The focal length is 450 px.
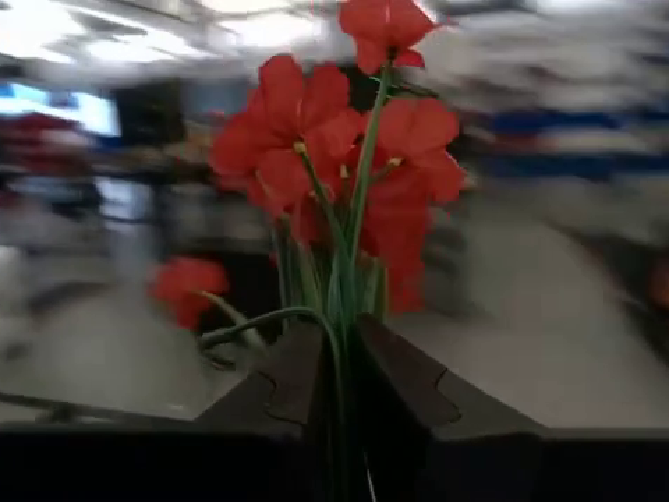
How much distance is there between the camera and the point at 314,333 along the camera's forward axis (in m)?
0.089

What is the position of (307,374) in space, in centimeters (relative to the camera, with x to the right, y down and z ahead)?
(-0.5, 2.0, 7.2)

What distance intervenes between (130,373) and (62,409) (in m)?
0.375

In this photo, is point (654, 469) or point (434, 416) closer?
point (654, 469)

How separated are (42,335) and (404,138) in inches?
131.01

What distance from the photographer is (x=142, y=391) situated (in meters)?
2.172

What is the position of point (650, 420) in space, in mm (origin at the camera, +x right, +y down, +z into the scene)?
(1282, 693, 1945)

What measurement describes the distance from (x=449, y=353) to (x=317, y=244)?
8.195 feet

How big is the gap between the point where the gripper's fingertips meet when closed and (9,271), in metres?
3.123

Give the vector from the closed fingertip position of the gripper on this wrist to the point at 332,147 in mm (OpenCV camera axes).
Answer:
(-2, -45, 3)

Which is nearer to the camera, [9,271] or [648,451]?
[648,451]

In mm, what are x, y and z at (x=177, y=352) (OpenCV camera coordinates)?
(-907, 583, 2532)

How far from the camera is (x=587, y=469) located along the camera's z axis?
0.120 feet

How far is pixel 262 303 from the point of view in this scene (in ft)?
7.648

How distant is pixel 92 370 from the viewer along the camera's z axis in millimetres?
2369

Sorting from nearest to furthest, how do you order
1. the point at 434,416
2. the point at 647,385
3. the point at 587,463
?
1. the point at 587,463
2. the point at 434,416
3. the point at 647,385

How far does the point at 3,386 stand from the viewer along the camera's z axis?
7.265 feet

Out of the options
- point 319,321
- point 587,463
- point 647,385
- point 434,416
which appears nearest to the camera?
point 587,463

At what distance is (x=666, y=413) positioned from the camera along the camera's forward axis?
198.5 cm

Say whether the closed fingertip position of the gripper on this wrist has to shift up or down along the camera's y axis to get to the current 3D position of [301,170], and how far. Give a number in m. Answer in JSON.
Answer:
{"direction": "up", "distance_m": 0.039}

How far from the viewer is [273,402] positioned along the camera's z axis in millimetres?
63

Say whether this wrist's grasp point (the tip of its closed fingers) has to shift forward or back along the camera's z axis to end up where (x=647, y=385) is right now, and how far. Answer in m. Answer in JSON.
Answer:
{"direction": "forward", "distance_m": 2.070}

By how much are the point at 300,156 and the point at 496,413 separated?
73 millimetres

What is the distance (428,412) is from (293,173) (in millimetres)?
68

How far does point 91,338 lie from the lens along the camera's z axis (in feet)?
8.968

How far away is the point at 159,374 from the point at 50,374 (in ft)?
2.060

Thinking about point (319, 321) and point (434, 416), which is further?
point (319, 321)
